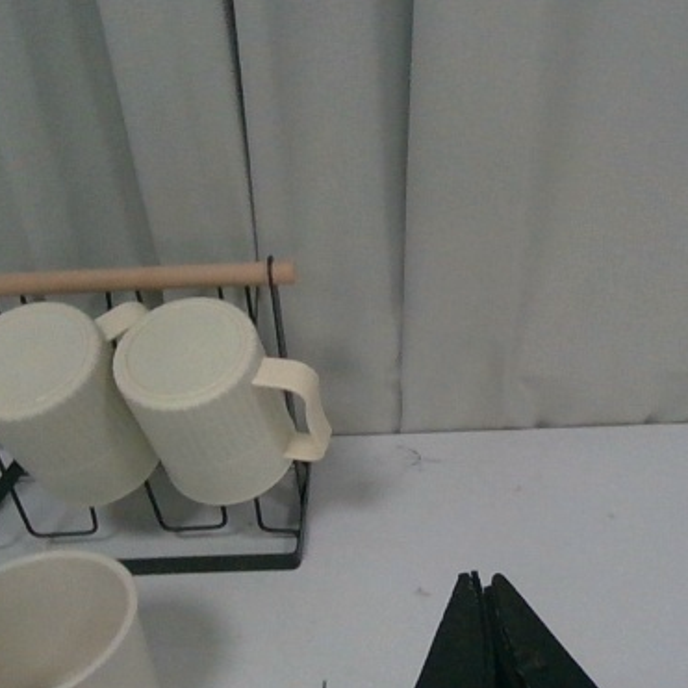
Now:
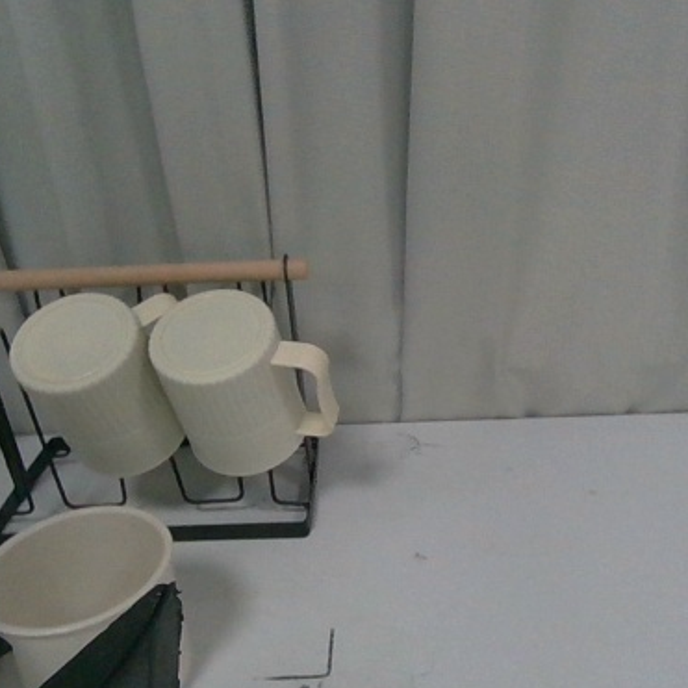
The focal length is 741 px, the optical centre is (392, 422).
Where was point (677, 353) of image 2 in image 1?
out of view
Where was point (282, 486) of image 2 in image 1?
[270, 509]
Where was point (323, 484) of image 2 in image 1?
[315, 507]
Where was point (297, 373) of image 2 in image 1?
[283, 393]
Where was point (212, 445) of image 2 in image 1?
[189, 473]
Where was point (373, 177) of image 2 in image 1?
[369, 167]
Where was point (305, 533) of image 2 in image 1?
[294, 564]
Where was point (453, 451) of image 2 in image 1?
[457, 467]
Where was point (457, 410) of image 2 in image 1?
[461, 421]
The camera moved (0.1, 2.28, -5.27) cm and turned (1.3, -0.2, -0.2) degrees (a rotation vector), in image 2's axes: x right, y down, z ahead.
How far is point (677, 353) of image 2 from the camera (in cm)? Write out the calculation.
Match in image 1: out of view, so can't triangulate
Estimated depth ≈ 60.0 cm
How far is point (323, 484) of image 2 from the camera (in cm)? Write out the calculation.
Match in image 1: (315, 507)
Lens distortion: small
Corrected for the turn = (315, 507) rotated by (-1.3, 0.2, 0.2) degrees = (317, 524)
Parallax in y = 524 - 484 = 40 px
Pixels from centre = 524 - 422 = 102 px
Depth = (focal length * move down - pixels from centre * move ahead) / parallax = (741 * 2.28 - 102 * (-5.27)) / 40 = (1689.48 - (-537.54)) / 40 = 2227.02 / 40 = 55.7 cm
